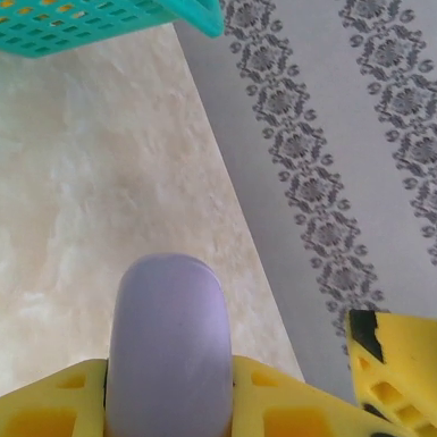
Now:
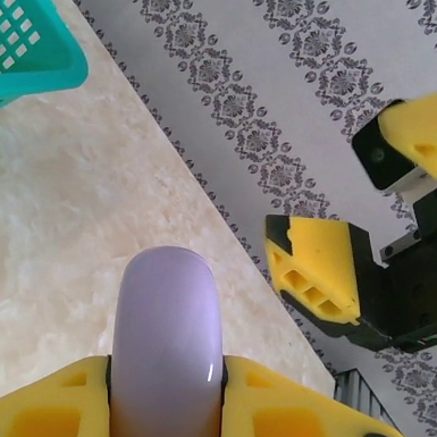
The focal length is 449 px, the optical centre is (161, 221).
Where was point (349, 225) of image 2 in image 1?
moved
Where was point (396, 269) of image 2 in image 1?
moved
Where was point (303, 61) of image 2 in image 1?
[388, 118]
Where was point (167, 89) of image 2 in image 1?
[228, 110]
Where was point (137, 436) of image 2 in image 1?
moved
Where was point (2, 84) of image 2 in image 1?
out of view
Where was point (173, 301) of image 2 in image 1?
moved
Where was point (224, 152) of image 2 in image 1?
[272, 193]
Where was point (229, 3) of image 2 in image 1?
[323, 37]
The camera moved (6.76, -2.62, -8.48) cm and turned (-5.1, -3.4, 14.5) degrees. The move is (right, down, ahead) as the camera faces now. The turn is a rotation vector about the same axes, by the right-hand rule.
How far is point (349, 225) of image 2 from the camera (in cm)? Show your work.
In image 1: it moved, so can't triangulate
Depth ~ 24.5 cm
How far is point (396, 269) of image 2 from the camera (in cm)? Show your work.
In image 1: it moved, so can't triangulate
Depth ~ 23.4 cm
